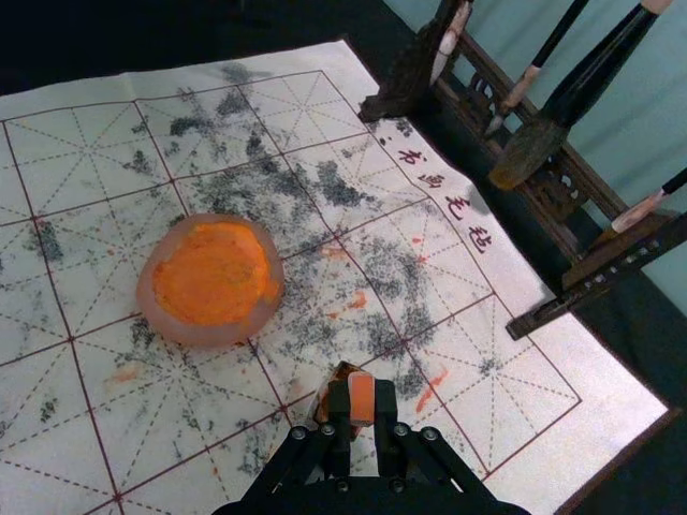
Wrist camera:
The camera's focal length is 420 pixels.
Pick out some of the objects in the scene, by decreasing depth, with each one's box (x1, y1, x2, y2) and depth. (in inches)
calligraphy brush: [429, 0, 473, 86], 13.8 in
calligraphy practice mat: [0, 42, 666, 515], 13.2 in
wooden brush rack: [361, 0, 687, 339], 12.6 in
calligraphy brush: [484, 0, 588, 137], 11.6 in
round dish with orange paint: [136, 214, 283, 345], 11.3 in
calligraphy brush: [489, 0, 672, 190], 11.2 in
calligraphy brush: [591, 167, 687, 247], 10.2 in

